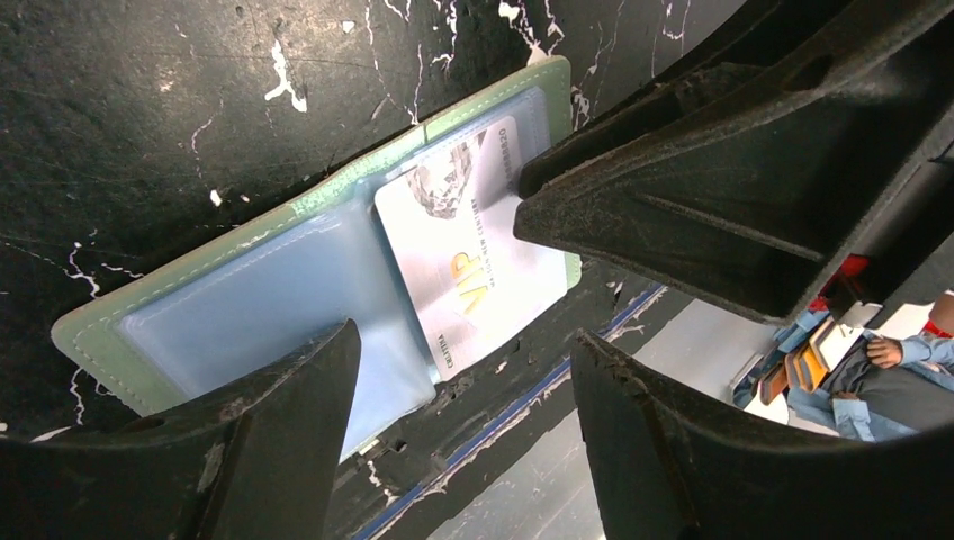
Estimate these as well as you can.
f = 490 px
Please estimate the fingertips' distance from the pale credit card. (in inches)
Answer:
1.3 inches
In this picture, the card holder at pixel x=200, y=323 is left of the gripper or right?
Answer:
Left
